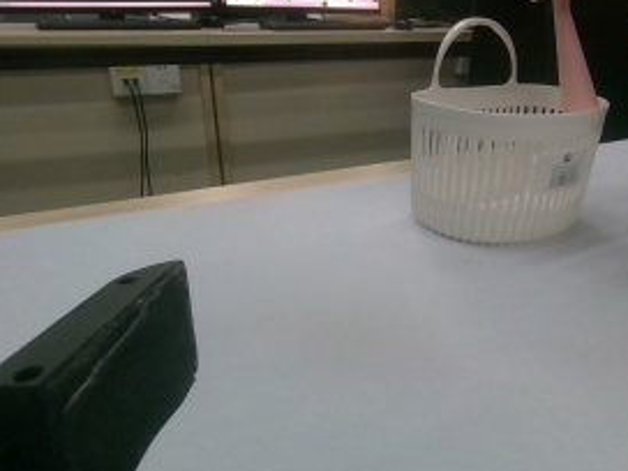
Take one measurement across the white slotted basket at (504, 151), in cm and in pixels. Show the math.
Physical size ≈ 14.2 cm
Edge pixels: (412, 112), (592, 163)
Size in the image = √((592 - 412)² + (163 - 112)²) = 187 px
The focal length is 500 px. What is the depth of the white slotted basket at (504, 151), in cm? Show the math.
Distance from the camera = focal length × physical size / size in the image = 500 × 14.2 / 187 = 38.0 cm
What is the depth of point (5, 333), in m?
0.274
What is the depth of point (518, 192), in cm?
36.3
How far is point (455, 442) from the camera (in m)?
0.217
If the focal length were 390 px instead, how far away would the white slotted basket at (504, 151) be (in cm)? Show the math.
Distance from the camera = focal length × physical size / size in the image = 390 × 14.2 / 187 = 29.6 cm
